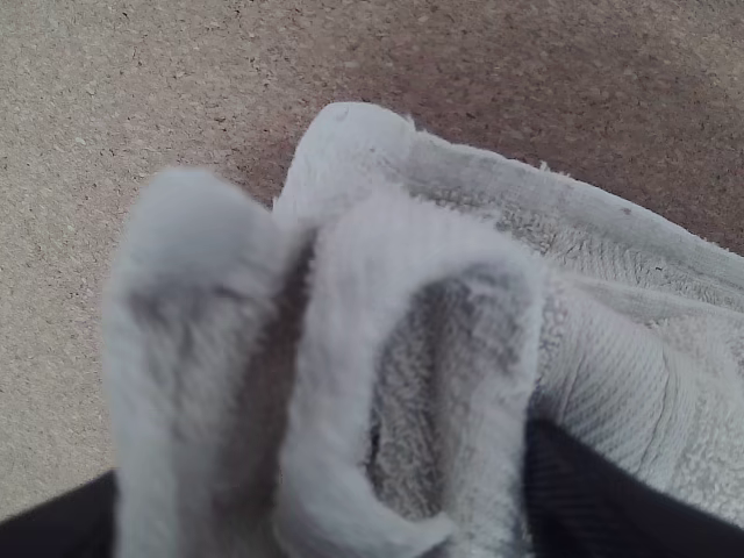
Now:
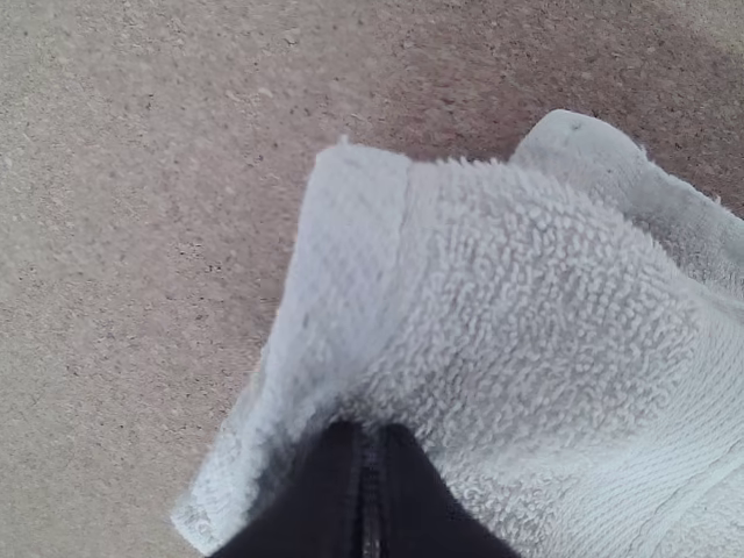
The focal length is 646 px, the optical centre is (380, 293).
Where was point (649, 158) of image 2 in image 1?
[435, 135]
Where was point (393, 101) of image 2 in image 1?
[175, 129]
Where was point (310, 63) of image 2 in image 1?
[108, 109]
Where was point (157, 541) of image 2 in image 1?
hidden
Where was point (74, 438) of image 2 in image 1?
[13, 442]
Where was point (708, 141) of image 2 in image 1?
[510, 103]
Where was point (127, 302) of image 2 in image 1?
[22, 327]
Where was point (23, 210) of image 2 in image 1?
out of view
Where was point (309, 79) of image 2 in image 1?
[109, 123]
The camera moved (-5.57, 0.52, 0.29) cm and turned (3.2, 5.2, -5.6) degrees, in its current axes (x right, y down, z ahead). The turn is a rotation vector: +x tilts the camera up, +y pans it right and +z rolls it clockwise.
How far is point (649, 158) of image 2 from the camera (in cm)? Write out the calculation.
Same point in image 1: (435, 135)
Lens distortion: too large to triangulate
Depth ≈ 12.5 cm
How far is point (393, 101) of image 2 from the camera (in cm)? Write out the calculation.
Same point in image 1: (175, 129)
Lens distortion: too large to triangulate
Depth ≈ 12.4 cm
